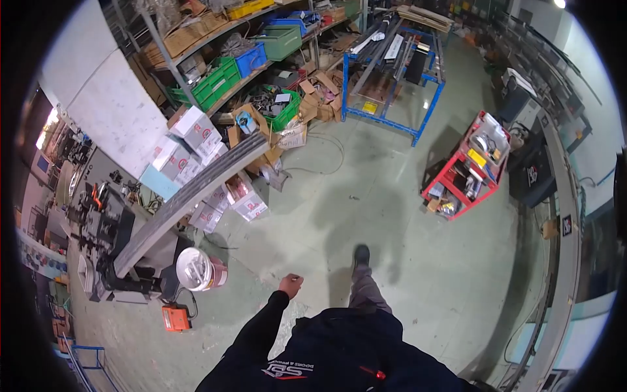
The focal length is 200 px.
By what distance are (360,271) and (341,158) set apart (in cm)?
104.6

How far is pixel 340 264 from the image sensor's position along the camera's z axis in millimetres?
1438

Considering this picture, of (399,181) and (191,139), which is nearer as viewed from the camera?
(191,139)

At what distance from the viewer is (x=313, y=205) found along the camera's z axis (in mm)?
1673

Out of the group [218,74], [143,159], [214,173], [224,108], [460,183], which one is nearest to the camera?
[214,173]

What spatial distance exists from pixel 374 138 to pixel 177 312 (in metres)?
2.45

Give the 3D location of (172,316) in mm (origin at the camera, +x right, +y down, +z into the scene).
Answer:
(-1279, 1027, 1109)

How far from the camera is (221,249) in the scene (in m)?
1.51

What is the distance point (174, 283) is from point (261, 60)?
2.09m

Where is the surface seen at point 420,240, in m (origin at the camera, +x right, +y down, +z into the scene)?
(0.805, 0.369, 1.506)

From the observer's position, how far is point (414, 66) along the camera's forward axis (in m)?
1.13

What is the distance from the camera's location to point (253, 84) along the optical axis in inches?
75.75

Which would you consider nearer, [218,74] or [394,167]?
[218,74]

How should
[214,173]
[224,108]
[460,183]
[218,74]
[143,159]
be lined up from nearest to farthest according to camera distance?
[214,173]
[143,159]
[218,74]
[460,183]
[224,108]

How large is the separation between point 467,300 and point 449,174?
3.708 ft

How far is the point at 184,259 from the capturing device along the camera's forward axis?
3.859 ft

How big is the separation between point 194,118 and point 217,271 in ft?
3.49

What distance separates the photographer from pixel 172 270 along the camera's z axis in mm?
1268

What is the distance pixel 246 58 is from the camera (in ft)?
3.97

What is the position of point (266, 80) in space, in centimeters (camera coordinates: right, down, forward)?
(-63.5, -129.8, 192.1)

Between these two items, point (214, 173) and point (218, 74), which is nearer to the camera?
point (214, 173)

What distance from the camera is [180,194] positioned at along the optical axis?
72.8 centimetres

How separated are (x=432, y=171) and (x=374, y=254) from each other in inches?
36.22
